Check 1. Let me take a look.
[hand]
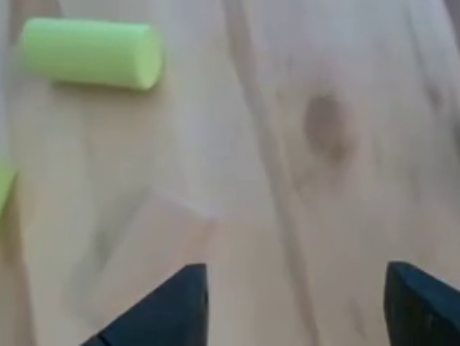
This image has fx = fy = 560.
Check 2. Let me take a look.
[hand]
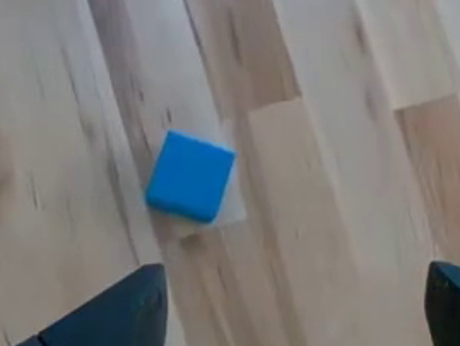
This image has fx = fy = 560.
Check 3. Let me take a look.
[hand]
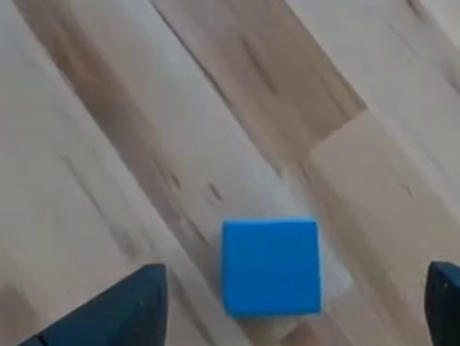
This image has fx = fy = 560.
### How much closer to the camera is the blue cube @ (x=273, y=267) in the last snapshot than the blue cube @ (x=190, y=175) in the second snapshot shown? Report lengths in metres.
0.058 m

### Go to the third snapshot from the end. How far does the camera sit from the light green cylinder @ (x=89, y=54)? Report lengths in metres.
0.252 m

